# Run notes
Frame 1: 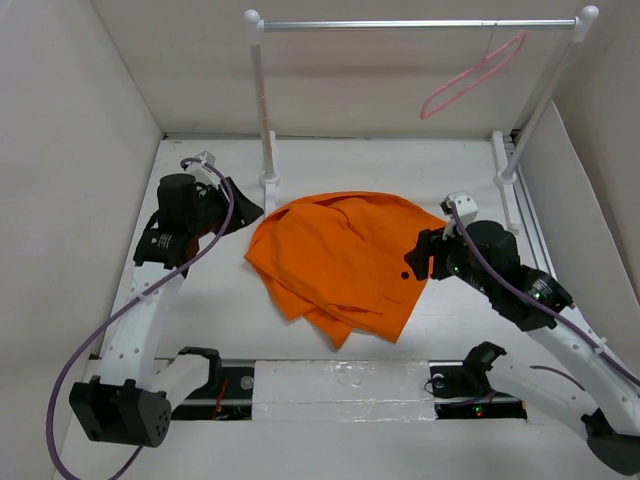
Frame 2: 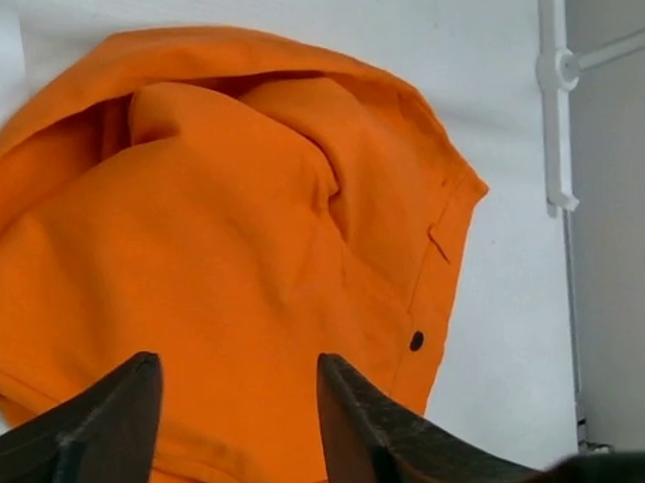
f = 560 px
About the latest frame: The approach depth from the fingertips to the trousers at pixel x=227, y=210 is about 17.2 centimetres.
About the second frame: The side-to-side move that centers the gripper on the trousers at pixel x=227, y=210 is 1.3 centimetres to the left.
